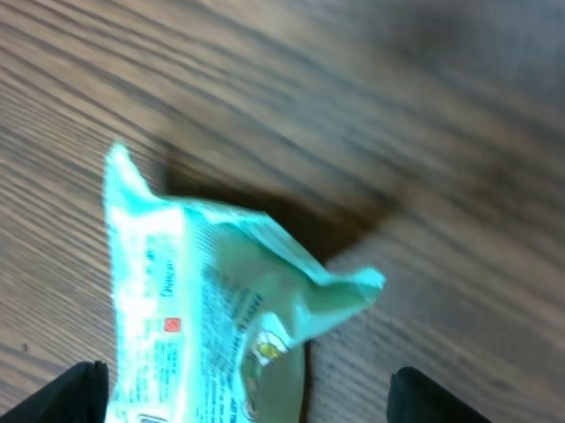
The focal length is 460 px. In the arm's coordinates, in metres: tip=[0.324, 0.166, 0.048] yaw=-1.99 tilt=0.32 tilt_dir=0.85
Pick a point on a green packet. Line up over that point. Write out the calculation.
Green packet: at (228, 295)
Going straight down, the gripper lands at: (269, 342)
Offset right in the picture ≈ -0.012 m
Offset up in the picture ≈ 0.009 m
Picture right, in the arm's axes = (cos(yaw), sin(yaw)) = (cos(-1.99), sin(-1.99)) = (-0.407, -0.913)
Picture up, in the arm's axes = (-sin(yaw), cos(yaw)) = (0.913, -0.407)
Move = offset right × picture right + offset up × picture up = -0.012 × (-0.407, -0.913) + 0.009 × (0.913, -0.407) = (0.013, 0.007) m
Goal = tip + move = (0.324, 0.166) + (0.013, 0.007) = (0.337, 0.173) m
Distance to move = √(0.013² + 0.007²) = 0.015 m
Lined up before moving (within 0.02 m)? 0.015 < 0.02, so yes
